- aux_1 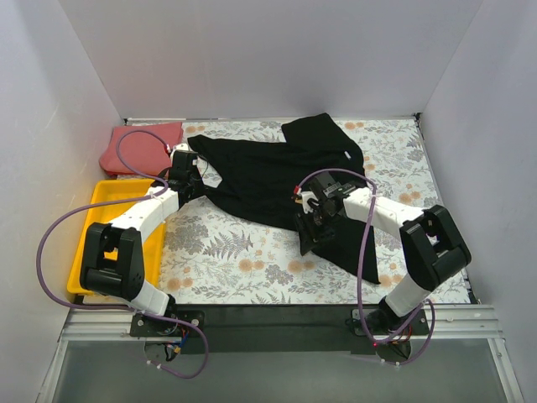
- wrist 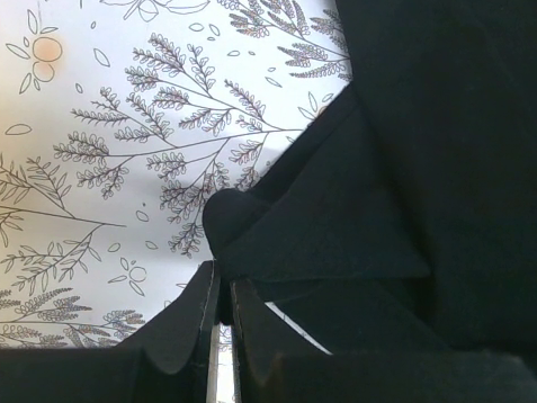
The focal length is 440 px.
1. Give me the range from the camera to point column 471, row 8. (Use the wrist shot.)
24.0 cm
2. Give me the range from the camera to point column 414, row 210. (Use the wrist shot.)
24.1 cm
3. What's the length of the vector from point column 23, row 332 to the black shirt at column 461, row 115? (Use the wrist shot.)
24.3 cm
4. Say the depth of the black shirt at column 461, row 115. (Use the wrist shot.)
23.4 cm
